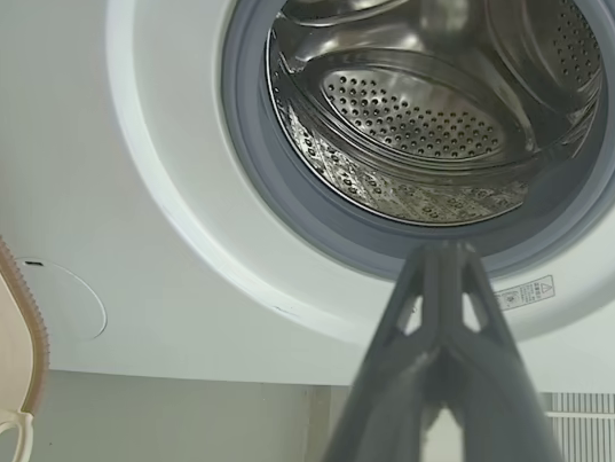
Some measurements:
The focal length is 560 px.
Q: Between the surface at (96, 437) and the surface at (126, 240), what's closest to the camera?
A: surface at (126, 240)
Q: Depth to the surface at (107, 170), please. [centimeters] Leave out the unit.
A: 53.6
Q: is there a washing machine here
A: yep
